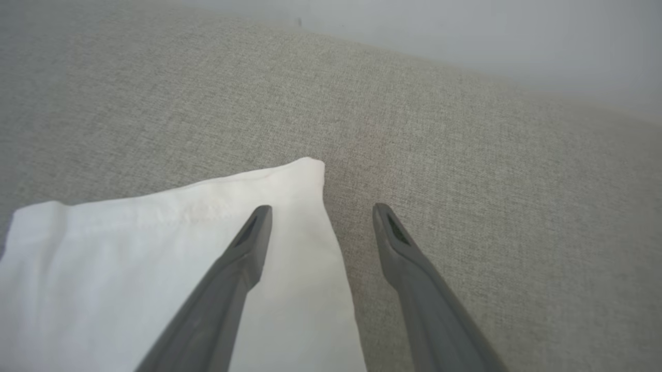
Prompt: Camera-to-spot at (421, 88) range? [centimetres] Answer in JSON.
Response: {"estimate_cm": 15.0}

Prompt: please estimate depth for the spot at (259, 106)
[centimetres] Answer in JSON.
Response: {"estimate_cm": 13.7}

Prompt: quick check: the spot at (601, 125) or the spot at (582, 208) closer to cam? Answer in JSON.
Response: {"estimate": "spot at (582, 208)"}

